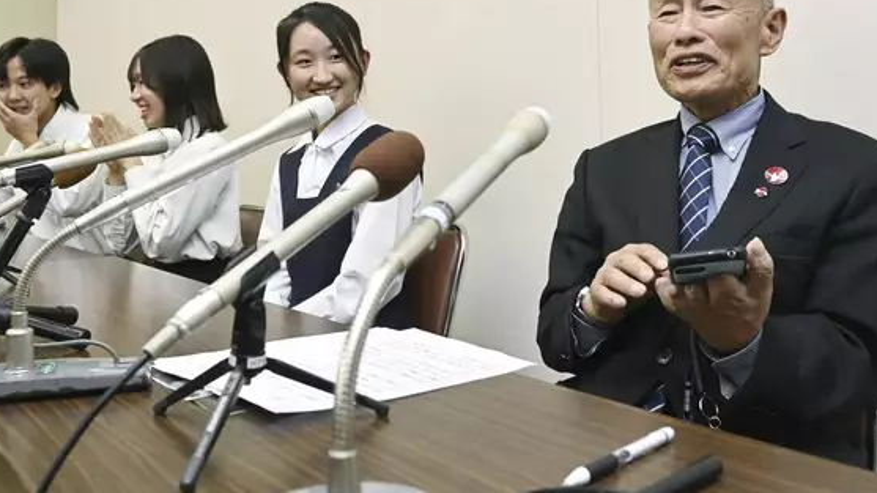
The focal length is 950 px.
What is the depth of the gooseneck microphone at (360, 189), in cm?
59.3
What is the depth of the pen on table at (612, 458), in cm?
72.2
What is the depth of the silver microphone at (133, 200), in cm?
79.1
